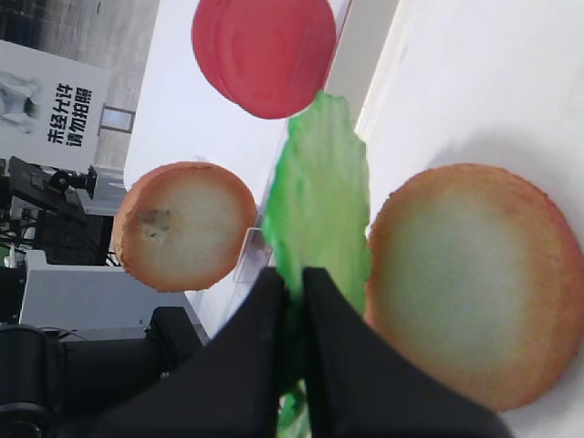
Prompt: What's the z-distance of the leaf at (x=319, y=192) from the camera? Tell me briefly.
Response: About 5.0 inches.

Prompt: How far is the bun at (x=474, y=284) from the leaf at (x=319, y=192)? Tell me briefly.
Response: Straight line: 3.1 inches.

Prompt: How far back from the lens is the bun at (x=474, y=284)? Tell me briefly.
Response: Somewhere near 6.5 inches.

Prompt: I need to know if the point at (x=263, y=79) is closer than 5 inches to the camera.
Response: no

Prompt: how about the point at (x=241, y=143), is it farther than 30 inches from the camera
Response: no

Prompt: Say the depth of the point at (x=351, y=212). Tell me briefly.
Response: Depth: 5.6 inches.

